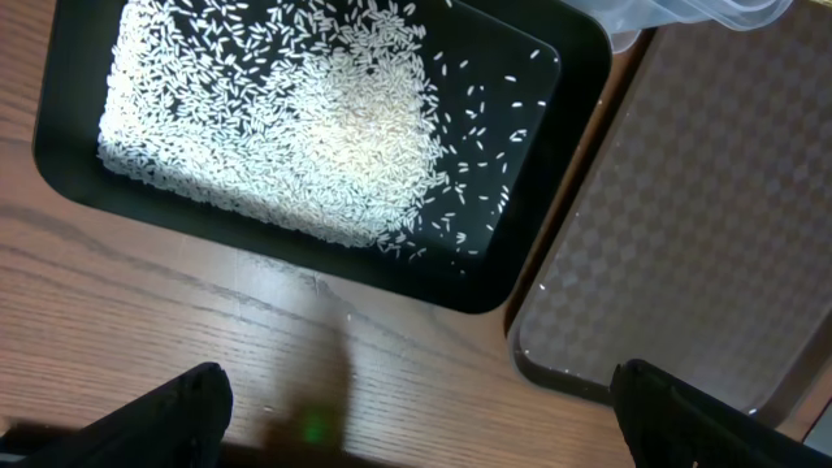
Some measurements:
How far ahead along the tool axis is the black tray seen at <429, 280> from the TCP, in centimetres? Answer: 18.4 cm
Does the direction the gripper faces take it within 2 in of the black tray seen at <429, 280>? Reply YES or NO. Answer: NO
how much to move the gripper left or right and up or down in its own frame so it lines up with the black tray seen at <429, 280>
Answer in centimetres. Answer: 0.8 cm right, 8.8 cm down
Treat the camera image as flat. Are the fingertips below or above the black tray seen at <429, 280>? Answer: below
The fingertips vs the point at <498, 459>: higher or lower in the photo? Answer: higher
